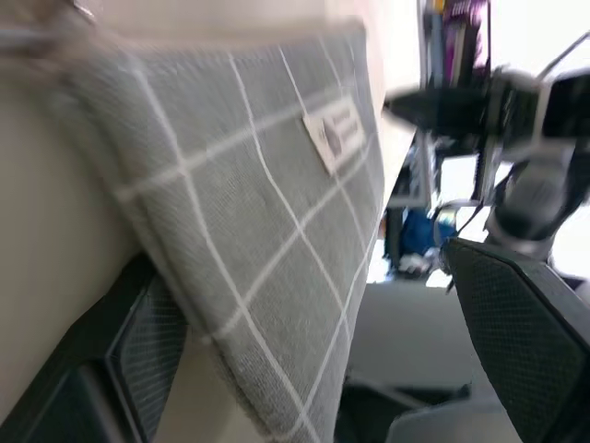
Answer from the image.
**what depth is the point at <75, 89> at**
60 millimeters.

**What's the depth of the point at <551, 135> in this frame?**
227 millimeters.

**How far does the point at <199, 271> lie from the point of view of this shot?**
70 millimeters.

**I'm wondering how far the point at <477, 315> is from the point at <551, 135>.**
202 millimeters.

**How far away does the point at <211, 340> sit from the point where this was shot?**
72 millimeters.

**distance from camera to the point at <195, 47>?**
82 millimeters.

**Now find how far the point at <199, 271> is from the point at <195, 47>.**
51 millimeters.

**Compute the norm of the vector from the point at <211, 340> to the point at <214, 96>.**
55 millimeters.

